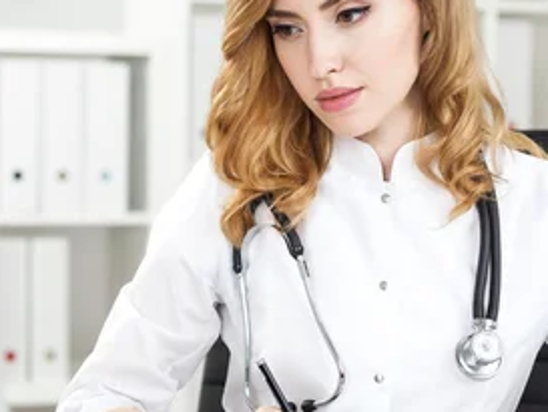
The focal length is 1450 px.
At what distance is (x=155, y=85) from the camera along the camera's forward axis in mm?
3088

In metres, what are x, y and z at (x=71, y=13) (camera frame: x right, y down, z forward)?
(-0.49, -0.46, 3.48)

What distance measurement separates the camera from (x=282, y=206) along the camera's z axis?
1.75 metres

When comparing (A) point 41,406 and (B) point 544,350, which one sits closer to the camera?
(B) point 544,350

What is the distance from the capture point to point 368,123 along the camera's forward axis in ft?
5.59

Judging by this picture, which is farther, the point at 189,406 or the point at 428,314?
the point at 189,406

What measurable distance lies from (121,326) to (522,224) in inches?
19.4

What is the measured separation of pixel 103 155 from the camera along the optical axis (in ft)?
10.1

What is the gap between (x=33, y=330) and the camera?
306 cm

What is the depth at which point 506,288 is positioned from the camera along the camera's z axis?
1.71 metres

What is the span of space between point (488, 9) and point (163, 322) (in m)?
1.74

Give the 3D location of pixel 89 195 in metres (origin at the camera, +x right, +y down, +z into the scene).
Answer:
(-0.39, -0.02, 3.07)

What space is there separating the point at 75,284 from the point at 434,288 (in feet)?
6.19

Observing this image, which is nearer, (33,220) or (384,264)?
(384,264)

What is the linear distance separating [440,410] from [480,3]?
172 cm

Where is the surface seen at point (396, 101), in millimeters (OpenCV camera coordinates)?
(143, -122, 1725)

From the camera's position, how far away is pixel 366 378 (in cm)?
169

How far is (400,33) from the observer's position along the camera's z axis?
169 cm

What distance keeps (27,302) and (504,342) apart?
1571mm

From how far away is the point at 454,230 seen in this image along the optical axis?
1740 mm

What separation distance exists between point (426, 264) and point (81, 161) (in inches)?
57.5
